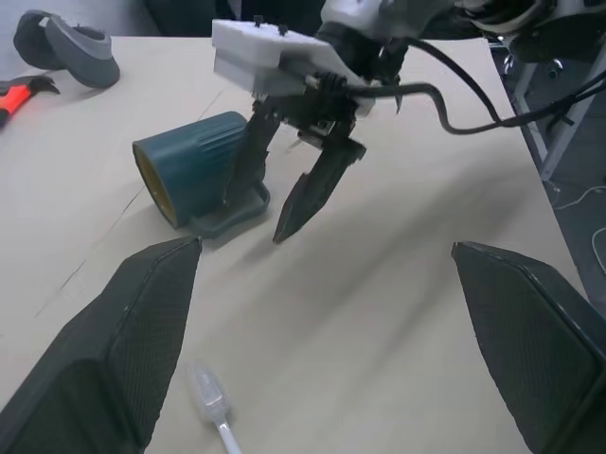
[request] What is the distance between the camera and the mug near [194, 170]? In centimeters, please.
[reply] 30.4
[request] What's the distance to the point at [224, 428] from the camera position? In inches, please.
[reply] 8.4
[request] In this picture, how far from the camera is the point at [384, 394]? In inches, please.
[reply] 8.8
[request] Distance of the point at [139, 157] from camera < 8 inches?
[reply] No.
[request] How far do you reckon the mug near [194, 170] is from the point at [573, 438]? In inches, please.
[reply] 11.4
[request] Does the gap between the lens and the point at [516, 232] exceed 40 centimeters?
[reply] No.
